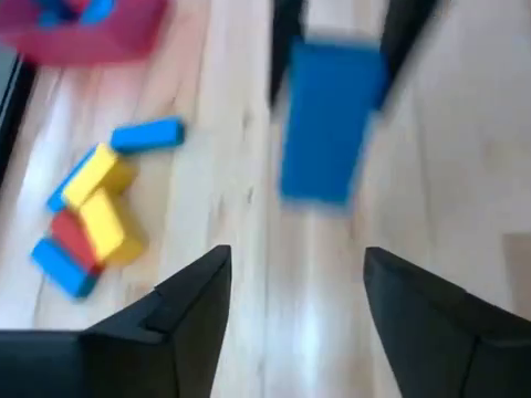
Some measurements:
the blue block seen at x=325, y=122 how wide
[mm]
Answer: 27 mm
